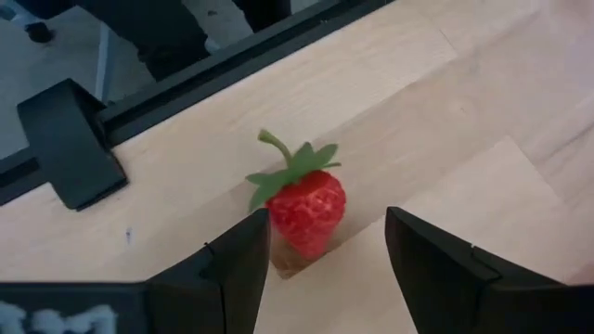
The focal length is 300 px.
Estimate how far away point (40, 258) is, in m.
0.127
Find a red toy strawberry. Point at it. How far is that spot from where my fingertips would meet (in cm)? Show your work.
Where the fingertips would meet: pixel (327, 220), depth ~ 10.9 cm
Red toy strawberry: pixel (300, 191), depth ~ 11.1 cm
Forward = object depth - fingertip depth = 11.1 - 10.9 = 0.2 cm
Right of the fingertips ~ -1.0 cm
Down from the fingertips ~ -1.0 cm
Distance = sqrt(forward**2 + right**2 + down**2) = sqrt(0.2**2 + (-1.0)**2 + (-1.0)**2) = 1.4 cm
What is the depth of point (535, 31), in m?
0.166
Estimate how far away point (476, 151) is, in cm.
14.8
